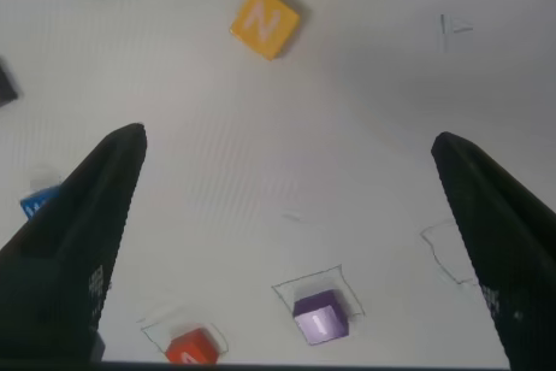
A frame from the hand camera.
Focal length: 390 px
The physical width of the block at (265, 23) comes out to 30 mm.
